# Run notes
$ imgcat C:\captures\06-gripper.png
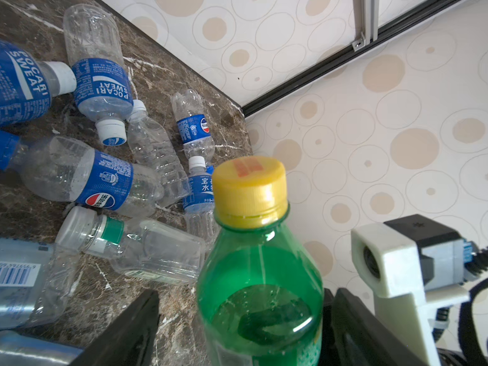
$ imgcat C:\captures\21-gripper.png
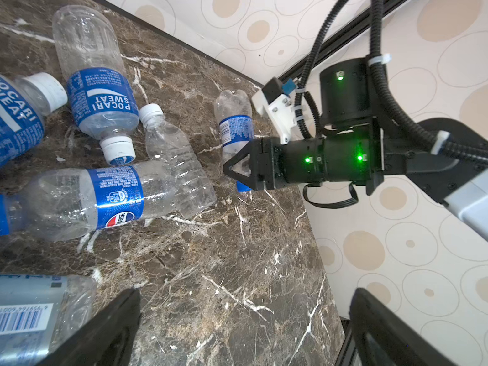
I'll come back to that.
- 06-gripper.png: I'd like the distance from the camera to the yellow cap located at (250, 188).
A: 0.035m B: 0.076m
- B
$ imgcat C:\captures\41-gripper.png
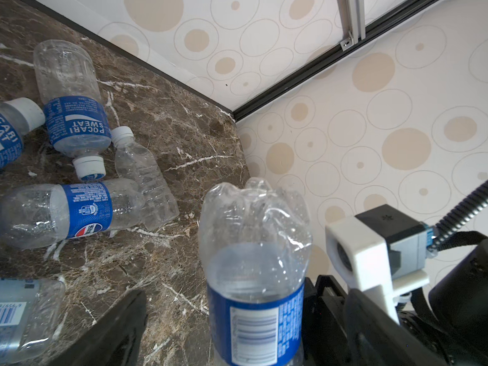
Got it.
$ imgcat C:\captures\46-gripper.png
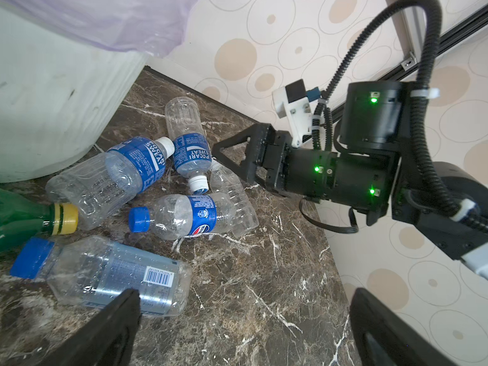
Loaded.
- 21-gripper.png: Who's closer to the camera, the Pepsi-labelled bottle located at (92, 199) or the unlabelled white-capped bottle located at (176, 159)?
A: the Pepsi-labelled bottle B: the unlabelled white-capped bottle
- A
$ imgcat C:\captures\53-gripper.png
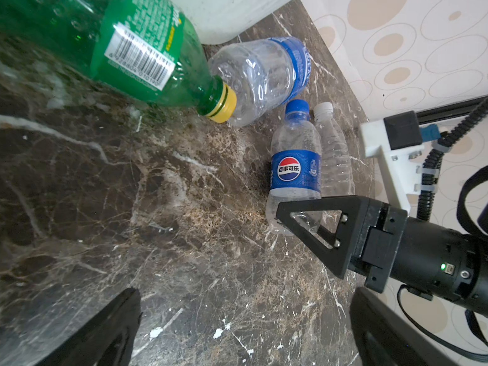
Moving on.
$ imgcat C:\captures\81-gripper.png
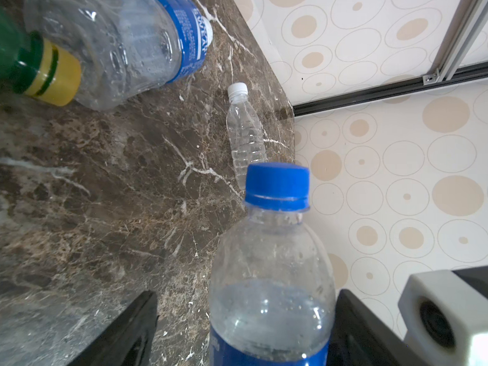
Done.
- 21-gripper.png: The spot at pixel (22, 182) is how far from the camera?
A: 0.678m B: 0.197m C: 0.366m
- B
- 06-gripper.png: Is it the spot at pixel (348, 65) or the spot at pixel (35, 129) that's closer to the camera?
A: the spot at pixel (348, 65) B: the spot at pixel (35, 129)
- B
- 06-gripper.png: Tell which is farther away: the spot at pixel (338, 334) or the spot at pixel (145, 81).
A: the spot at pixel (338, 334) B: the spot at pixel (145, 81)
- B
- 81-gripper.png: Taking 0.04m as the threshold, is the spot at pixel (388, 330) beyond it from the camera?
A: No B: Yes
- B
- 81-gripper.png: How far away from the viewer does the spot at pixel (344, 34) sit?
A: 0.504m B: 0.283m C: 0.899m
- A
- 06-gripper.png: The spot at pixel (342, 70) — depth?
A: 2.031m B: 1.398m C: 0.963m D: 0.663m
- D
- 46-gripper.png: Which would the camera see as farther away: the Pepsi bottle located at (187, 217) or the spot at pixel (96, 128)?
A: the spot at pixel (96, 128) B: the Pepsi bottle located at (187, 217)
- B
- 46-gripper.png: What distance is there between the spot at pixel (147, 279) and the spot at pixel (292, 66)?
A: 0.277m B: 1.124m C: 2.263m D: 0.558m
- D
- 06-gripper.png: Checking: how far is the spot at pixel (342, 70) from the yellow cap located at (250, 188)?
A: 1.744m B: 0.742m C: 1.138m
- B
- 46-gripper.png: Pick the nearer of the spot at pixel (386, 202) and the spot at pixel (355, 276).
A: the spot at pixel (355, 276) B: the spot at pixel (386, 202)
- B
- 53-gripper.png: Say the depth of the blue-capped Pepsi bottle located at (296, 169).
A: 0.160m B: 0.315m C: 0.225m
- C
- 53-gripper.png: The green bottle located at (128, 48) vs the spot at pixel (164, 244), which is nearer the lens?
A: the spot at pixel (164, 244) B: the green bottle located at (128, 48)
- B
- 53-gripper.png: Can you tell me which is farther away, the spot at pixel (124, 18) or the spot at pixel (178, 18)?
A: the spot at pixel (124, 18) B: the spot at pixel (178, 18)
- B
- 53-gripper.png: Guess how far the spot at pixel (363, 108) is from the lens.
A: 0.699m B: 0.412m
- A
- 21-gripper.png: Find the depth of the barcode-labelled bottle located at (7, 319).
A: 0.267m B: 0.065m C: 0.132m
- C
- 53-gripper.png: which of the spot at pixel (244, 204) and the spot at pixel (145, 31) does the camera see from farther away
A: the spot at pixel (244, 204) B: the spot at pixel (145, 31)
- A
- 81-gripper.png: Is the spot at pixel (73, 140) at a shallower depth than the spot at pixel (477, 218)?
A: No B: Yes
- B
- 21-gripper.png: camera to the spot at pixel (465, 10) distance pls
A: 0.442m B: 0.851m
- A
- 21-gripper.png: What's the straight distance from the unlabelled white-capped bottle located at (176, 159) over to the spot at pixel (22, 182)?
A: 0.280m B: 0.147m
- B
